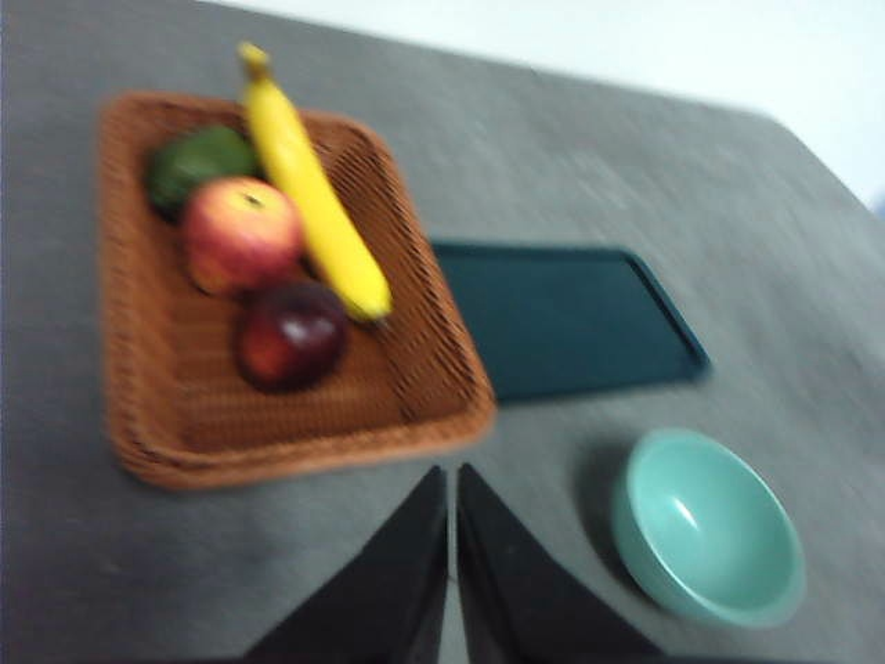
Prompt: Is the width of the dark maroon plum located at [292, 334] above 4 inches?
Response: No

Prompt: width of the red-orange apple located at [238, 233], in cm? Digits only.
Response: 6.7

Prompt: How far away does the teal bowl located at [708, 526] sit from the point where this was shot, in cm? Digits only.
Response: 43.3

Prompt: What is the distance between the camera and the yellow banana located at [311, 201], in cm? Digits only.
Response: 42.4

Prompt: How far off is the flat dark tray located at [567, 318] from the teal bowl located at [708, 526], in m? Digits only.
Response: 0.193

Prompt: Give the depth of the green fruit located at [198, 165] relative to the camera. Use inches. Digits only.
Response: 15.6

